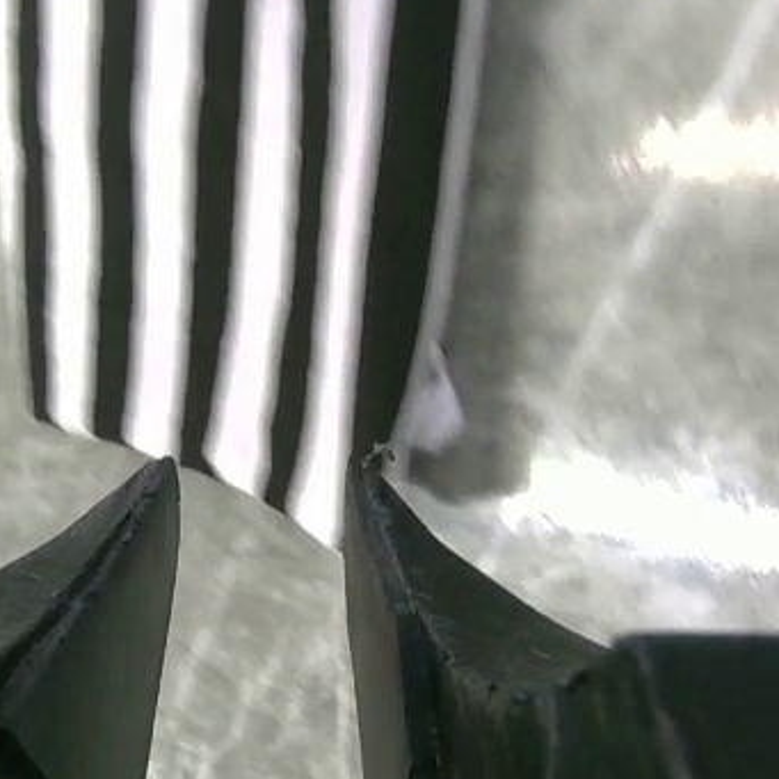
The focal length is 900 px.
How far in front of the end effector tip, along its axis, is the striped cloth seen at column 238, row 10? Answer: roughly 15.1 cm
